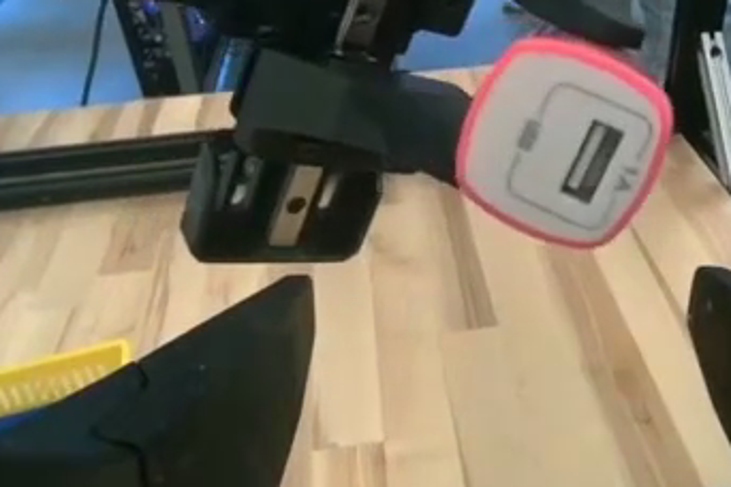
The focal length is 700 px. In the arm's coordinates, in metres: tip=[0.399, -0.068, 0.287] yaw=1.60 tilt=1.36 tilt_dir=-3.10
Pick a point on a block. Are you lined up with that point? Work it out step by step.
Block: at (565, 144)
Where the gripper would land if lowered vertically: (510, 296)
Offset right in the image ≈ 0.008 m
Offset up in the image ≈ 0.004 m
Image right, in the arm's axes = (cos(yaw), sin(yaw)) = (cos(1.60), sin(1.60)) = (-0.029, 1.000)
Image up, in the arm's axes = (-sin(yaw), cos(yaw)) = (-1.000, -0.029)
Move = offset right × image right + offset up × image up = 0.008 × (-0.029, 1.000) + 0.004 × (-1.000, -0.029) = (-0.004, 0.008) m
New position = tip + move = (0.399, -0.068) + (-0.004, 0.008) = (0.395, -0.060) m
Distance to move = √((-0.004)² + 0.008²) = 0.009 m
Lined up (within 0.02 m)? 0.009 < 0.02, so yes
